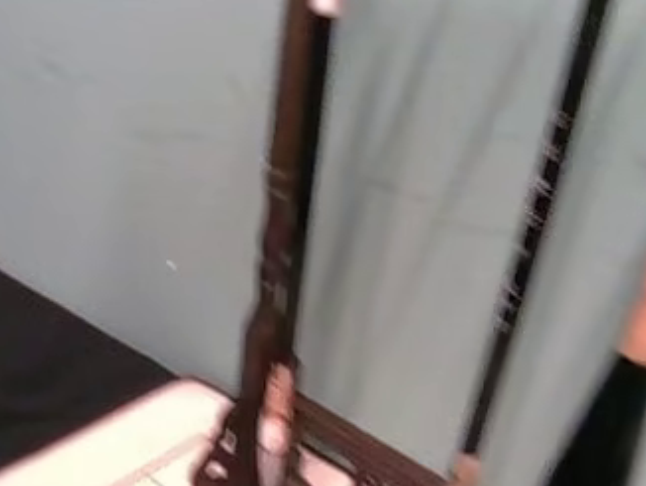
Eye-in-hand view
Of the spot at [593, 467] and the spot at [645, 52], the camera is closer to the spot at [593, 467].
The estimated distance from the spot at [613, 167] to the spot at [645, 52] is 4.5 cm.
Checking the spot at [613, 167] against the spot at [155, 473], the farther from the camera turns out to be the spot at [155, 473].
The distance between the lens and the spot at [343, 425] is 32.4 cm.
The camera's distance to the spot at [123, 127] comes out to 51.7 cm.
The spot at [335, 379] sits 45.8 cm from the camera.
distance from the spot at [593, 467] to the spot at [343, 425] is roughly 11.9 cm
